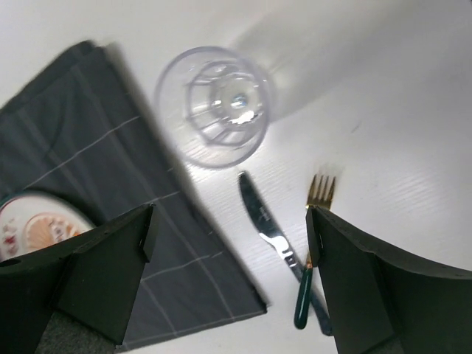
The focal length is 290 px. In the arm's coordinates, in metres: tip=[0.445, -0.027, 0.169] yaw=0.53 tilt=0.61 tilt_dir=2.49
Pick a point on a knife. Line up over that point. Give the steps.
Knife: pixel (262, 220)
Where the gripper would land: (276, 149)
Gap right in the image ≈ -0.012 m
Gap up in the image ≈ -0.080 m
Image right, in the arm's axes = (cos(yaw), sin(yaw)) = (cos(0.53), sin(0.53)) = (0.863, 0.506)
Image up, in the arm's axes = (-sin(yaw), cos(yaw)) = (-0.506, 0.863)
Move = gap right × image right + gap up × image up = -0.012 × (0.863, 0.506) + (-0.080) × (-0.506, 0.863) = (0.030, -0.075) m
New position = tip + move = (0.445, -0.027) + (0.030, -0.075) = (0.475, -0.102) m
Distance to move = √(0.030² + (-0.075)²) = 0.081 m
Lined up before moving (within 0.02 m)? 0.081 ≥ 0.02, so no
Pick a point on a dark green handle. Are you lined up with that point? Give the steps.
Dark green handle: pixel (302, 306)
Where the gripper would land: (276, 149)
Gap right in the image ≈ 0.038 m
Gap up in the image ≈ -0.178 m
Image right, in the arm's axes = (cos(yaw), sin(yaw)) = (cos(0.53), sin(0.53)) = (0.863, 0.506)
Image up, in the arm's axes = (-sin(yaw), cos(yaw)) = (-0.506, 0.863)
Move = gap right × image right + gap up × image up = 0.038 × (0.863, 0.506) + (-0.178) × (-0.506, 0.863) = (0.123, -0.134) m
New position = tip + move = (0.445, -0.027) + (0.123, -0.134) = (0.568, -0.161) m
Distance to move = √(0.123² + (-0.134)²) = 0.182 m
Lined up (within 0.02 m)? 0.182 ≥ 0.02, so no
